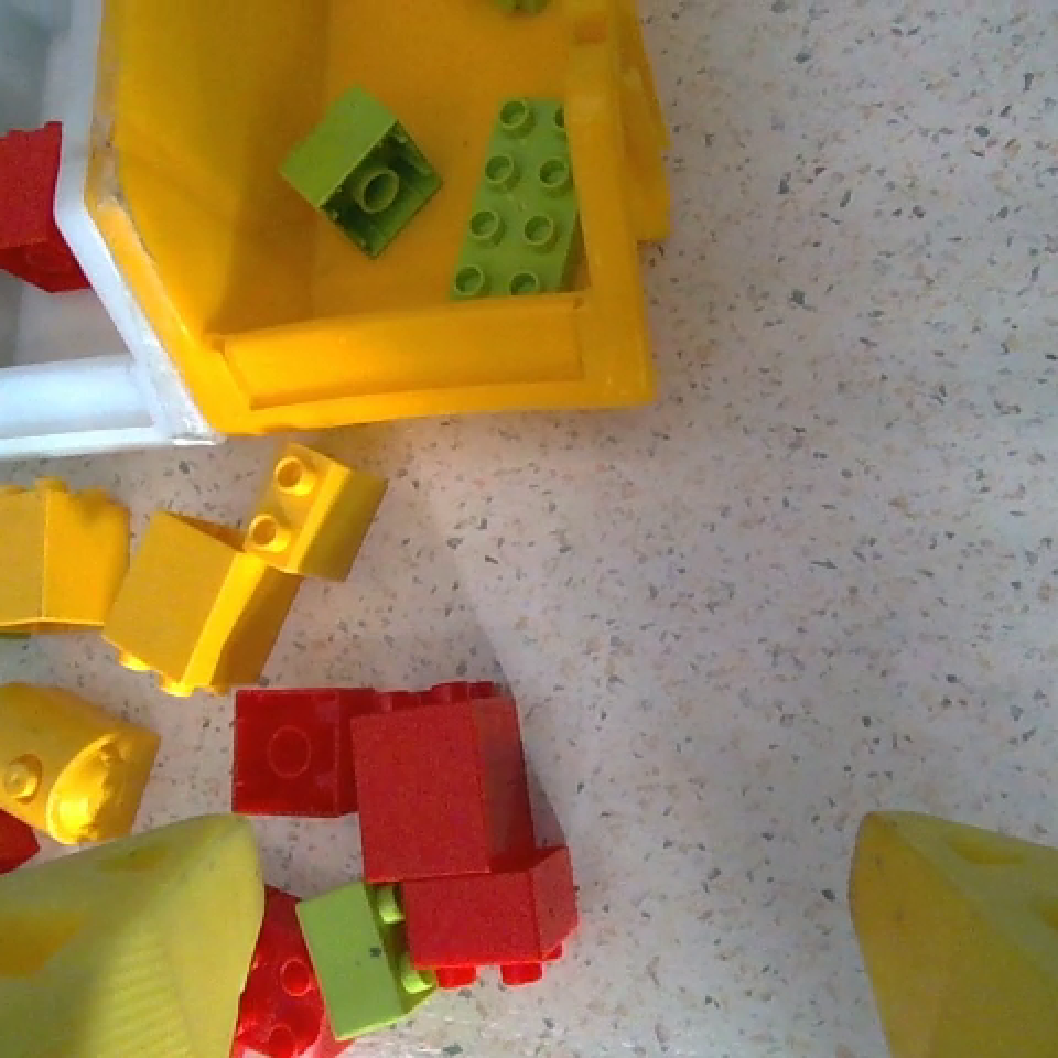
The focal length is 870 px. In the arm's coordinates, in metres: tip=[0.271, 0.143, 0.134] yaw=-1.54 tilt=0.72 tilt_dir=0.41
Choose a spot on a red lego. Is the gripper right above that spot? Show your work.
Red lego: pixel (16, 236)
Where the gripper would land: (710, 775)
Gap right in the image ≈ -0.196 m
Gap up in the image ≈ 0.160 m
Image right, in the arm's axes = (cos(yaw), sin(yaw)) = (cos(-1.54), sin(-1.54)) = (0.031, -1.000)
Image up, in the arm's axes = (-sin(yaw), cos(yaw)) = (1.000, 0.031)
Move = gap right · image right + gap up · image up = -0.196 · (0.031, -1.000) + 0.160 · (1.000, 0.031) = (0.154, 0.201) m
Goal = tip + move = (0.271, 0.143) + (0.154, 0.201) = (0.425, 0.344) m
Distance to move = √(0.154² + 0.201²) = 0.253 m
Lined up (within 0.02 m)? 0.253 ≥ 0.02, so no
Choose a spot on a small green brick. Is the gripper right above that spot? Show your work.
Small green brick: pixel (369, 981)
Where the gripper would land: (710, 775)
Gap right in the image ≈ -0.073 m
Gap up in the image ≈ -0.044 m
Image right, in the arm's axes = (cos(yaw), sin(yaw)) = (cos(-1.54), sin(-1.54)) = (0.031, -1.000)
Image up, in the arm's axes = (-sin(yaw), cos(yaw)) = (1.000, 0.031)
Move = gap right · image right + gap up · image up = -0.073 · (0.031, -1.000) + (-0.044) · (1.000, 0.031) = (-0.046, 0.072) m
Goal = tip + move = (0.271, 0.143) + (-0.046, 0.072) = (0.225, 0.215) m
Distance to move = √((-0.046)² + 0.072²) = 0.085 m
Lined up (within 0.02 m)? 0.085 ≥ 0.02, so no
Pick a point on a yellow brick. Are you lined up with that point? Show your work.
Yellow brick: pixel (45, 545)
Where the gripper would land: (710, 775)
Gap right in the image ≈ -0.179 m
Gap up in the image ≈ 0.064 m
Image right, in the arm's axes = (cos(yaw), sin(yaw)) = (cos(-1.54), sin(-1.54)) = (0.031, -1.000)
Image up, in the arm's axes = (-sin(yaw), cos(yaw)) = (1.000, 0.031)
Move = gap right · image right + gap up · image up = -0.179 · (0.031, -1.000) + 0.064 · (1.000, 0.031) = (0.058, 0.181) m
Goal = tip + move = (0.271, 0.143) + (0.058, 0.181) = (0.329, 0.324) m
Distance to move = √(0.058² + 0.181²) = 0.190 m
Lined up (within 0.02 m)? 0.190 ≥ 0.02, so no
